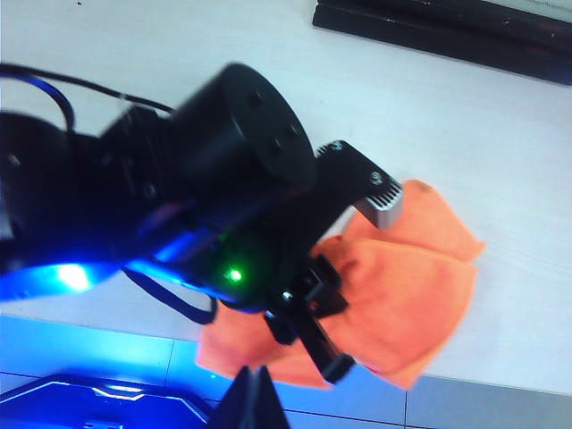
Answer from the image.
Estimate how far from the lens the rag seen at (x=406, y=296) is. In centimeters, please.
31 cm

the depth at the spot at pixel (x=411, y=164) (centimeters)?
39 cm

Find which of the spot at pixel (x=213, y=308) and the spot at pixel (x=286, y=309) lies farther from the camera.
the spot at pixel (x=213, y=308)

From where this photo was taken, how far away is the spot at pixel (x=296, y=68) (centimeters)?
41 cm

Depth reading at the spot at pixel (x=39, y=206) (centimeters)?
14 cm

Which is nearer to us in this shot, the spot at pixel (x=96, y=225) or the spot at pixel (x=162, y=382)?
the spot at pixel (x=96, y=225)

